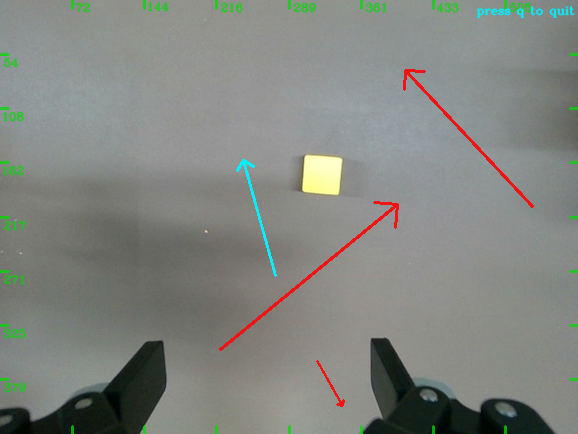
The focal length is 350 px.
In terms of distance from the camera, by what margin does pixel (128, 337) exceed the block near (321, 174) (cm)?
11.7
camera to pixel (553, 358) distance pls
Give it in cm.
53.5
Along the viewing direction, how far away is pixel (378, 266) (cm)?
52.9
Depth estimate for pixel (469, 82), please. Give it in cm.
47.2
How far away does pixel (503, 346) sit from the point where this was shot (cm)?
53.7
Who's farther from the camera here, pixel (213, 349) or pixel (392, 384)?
pixel (213, 349)
